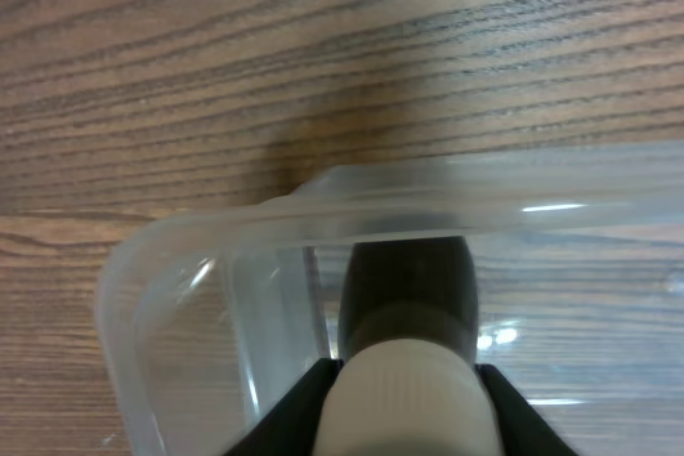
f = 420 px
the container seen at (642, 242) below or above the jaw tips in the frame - Above
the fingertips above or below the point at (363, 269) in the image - Below
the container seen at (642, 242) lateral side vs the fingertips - Right
